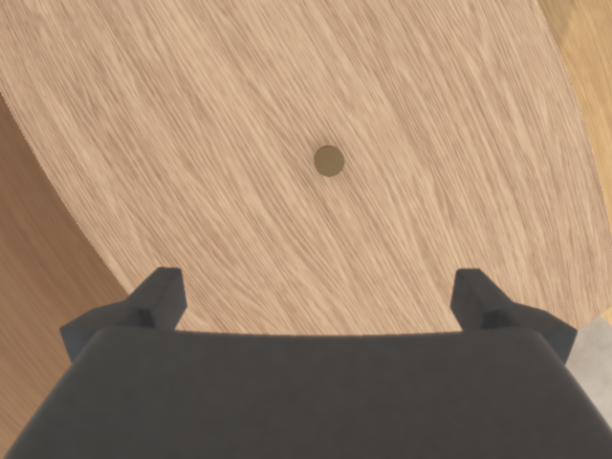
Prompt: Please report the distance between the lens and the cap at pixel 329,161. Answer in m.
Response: 0.378 meters

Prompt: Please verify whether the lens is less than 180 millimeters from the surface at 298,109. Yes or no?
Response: No

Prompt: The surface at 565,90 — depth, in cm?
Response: 36.1 centimeters

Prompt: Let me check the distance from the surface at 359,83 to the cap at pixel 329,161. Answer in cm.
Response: 8.4 centimeters

